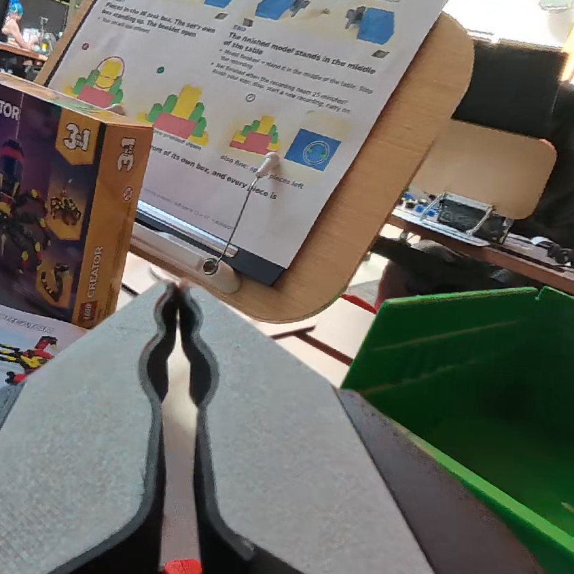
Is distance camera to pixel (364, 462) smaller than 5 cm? No.
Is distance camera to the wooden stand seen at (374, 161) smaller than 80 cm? Yes.
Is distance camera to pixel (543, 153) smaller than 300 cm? Yes.
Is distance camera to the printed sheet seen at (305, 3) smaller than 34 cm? No.
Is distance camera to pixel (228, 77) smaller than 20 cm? No.
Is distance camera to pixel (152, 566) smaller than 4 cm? No.
